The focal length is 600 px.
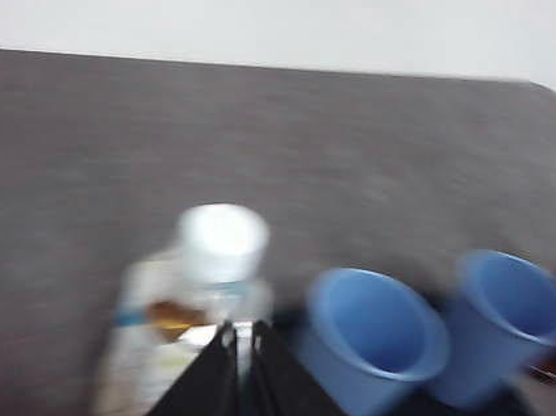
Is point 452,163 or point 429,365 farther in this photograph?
point 452,163

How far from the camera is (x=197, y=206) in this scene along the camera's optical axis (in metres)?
0.576

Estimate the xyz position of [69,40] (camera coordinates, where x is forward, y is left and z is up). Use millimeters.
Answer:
(702, 250, 202)

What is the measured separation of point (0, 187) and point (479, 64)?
31.84 inches

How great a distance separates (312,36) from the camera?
33.31 inches

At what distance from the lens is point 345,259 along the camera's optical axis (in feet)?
1.924

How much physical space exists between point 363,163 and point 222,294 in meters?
0.508

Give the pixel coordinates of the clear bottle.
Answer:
(189, 302)

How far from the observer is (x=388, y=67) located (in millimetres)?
950

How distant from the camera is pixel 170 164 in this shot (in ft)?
2.006

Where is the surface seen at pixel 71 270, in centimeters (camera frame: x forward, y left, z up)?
(47.0, 16.5, -5.0)

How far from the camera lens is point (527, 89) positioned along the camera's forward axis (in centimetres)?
109.6

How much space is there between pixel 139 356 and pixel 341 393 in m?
0.156

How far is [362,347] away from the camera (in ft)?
1.404

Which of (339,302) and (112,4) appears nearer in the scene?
(339,302)

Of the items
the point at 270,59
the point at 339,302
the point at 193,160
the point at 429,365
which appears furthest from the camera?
the point at 270,59

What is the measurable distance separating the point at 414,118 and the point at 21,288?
1.985 ft

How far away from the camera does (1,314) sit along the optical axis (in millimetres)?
421
